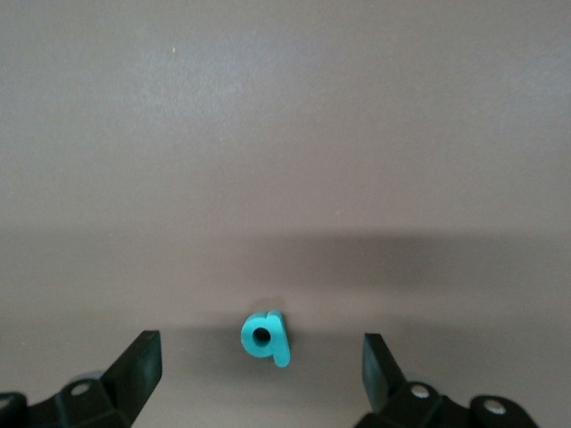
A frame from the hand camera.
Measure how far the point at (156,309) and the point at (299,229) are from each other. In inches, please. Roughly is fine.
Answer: 4 in
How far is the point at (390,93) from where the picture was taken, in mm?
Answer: 182 mm
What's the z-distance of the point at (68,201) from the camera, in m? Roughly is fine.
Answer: 0.20 m
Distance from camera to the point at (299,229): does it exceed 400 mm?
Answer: no
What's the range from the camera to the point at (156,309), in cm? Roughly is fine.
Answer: 20 cm
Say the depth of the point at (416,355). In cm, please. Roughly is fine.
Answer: 20 cm
